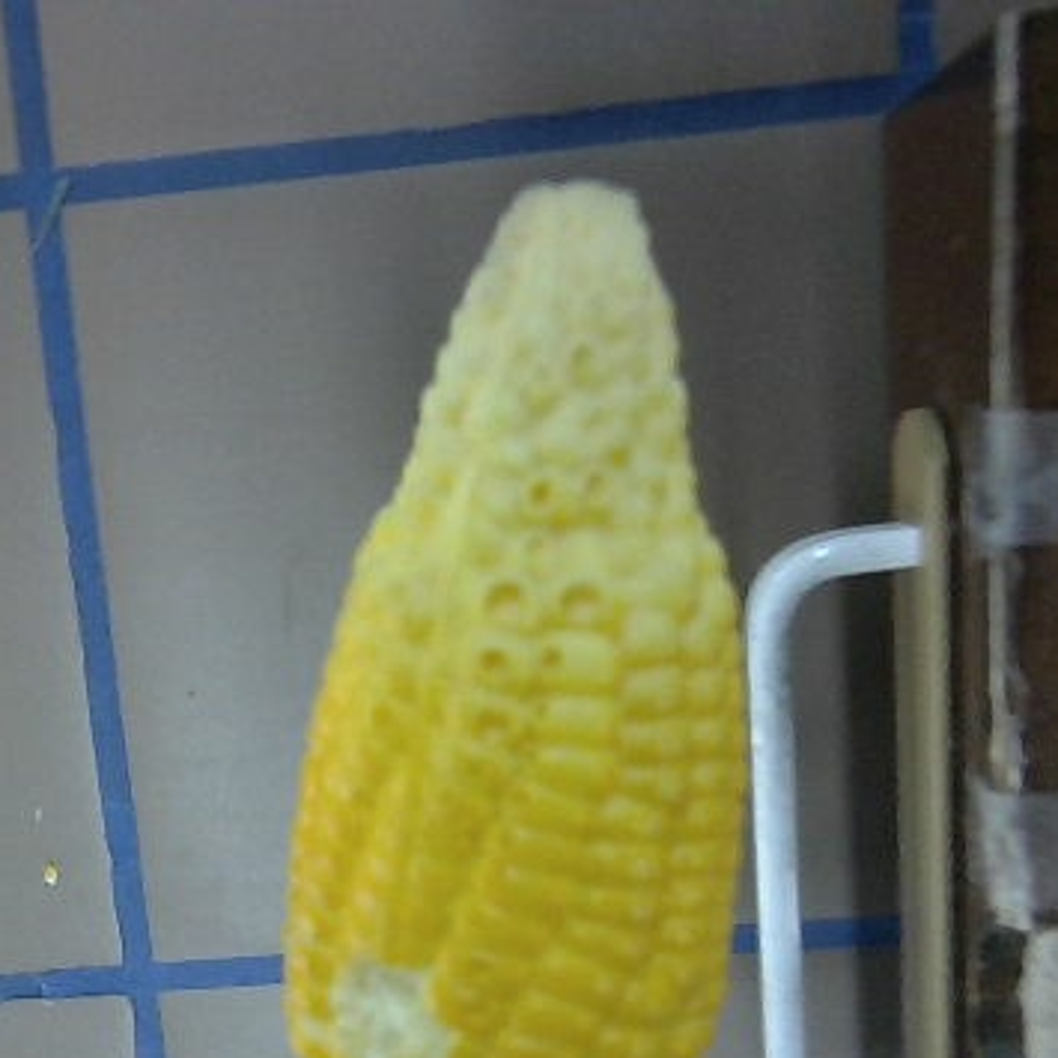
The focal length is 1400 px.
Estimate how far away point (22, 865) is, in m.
0.430
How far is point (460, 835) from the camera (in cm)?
11.8
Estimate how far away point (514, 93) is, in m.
0.372
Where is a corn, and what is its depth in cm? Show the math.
Position in the image: (526, 773)
Endpoints: (302, 788), (738, 828)
Size in pixels = √((738 - 302)² + (828 - 788)²) = 438 px
Actual size ≈ 3.9 cm
Depth = focal length · actual size / size in pixels = 1400 · 3.9 / 438 = 12.5 cm
